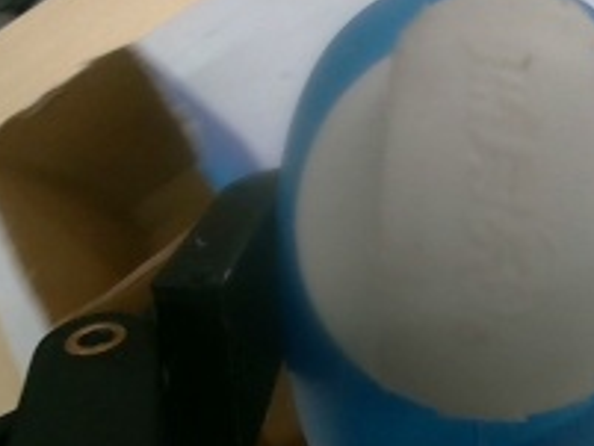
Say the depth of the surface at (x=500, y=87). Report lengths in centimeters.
6.4cm.
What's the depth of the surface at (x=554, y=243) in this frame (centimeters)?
6.2cm.
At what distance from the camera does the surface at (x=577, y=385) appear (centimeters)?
6.6cm.
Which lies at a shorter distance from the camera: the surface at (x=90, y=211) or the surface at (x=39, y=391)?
The surface at (x=39, y=391).
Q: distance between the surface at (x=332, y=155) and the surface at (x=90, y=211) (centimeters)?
37.2cm.
